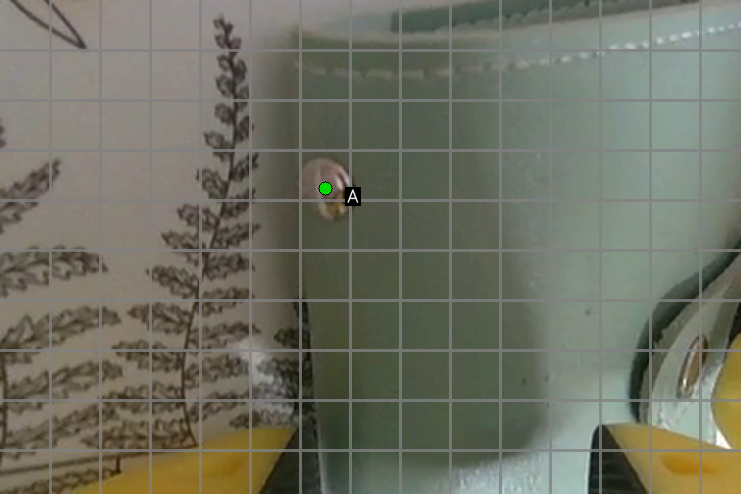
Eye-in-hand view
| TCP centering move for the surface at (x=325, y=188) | Left by 1 centimetre, up by 3 centimetres. |
